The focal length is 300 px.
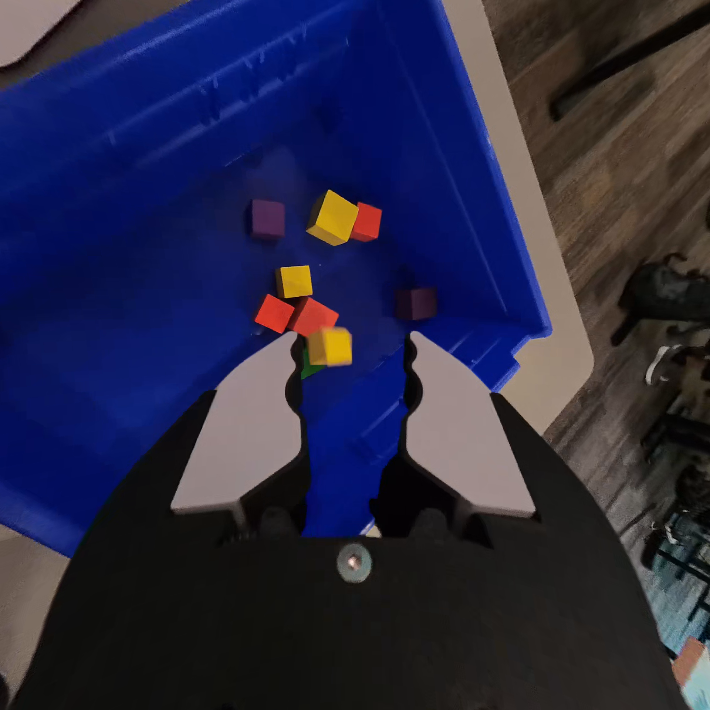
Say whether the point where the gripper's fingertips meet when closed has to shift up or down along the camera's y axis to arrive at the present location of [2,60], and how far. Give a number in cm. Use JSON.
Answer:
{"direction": "up", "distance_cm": 13.2}

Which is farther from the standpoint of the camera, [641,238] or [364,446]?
[641,238]

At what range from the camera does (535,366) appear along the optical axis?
0.363 m

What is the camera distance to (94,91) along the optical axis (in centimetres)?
9.3

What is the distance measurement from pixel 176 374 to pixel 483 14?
375mm

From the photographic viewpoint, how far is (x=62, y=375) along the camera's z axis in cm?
17.5

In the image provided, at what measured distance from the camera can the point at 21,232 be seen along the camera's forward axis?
123 mm

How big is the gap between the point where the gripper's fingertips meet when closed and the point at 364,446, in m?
0.094

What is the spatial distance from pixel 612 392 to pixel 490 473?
95.63 inches

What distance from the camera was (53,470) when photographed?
162 mm

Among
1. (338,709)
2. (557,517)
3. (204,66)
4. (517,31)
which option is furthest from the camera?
(517,31)

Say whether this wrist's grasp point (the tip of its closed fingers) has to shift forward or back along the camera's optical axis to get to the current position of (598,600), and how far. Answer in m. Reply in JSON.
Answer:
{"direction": "back", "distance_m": 0.095}

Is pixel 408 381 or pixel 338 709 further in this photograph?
pixel 408 381

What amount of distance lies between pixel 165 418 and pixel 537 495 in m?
0.218

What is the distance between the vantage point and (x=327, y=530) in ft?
0.569

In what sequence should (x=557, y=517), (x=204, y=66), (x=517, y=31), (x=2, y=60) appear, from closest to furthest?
(x=557, y=517) → (x=204, y=66) → (x=2, y=60) → (x=517, y=31)

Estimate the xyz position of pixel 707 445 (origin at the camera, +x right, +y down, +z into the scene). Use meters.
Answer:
(2.484, 0.640, 2.101)

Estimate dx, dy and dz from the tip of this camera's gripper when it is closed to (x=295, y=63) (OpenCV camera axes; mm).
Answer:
(-29, -134, 2)

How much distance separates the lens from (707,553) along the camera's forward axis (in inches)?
122.52

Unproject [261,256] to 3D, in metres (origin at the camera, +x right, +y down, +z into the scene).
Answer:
(-0.065, -0.069, 0.209)

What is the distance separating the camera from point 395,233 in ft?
0.791

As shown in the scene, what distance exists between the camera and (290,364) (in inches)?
4.09

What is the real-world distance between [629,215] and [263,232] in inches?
86.24

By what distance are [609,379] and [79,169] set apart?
7.948ft

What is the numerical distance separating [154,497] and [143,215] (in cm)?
17.7

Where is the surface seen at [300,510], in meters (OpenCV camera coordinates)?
(-0.035, 0.099, 0.190)

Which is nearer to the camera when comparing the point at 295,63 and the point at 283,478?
the point at 283,478
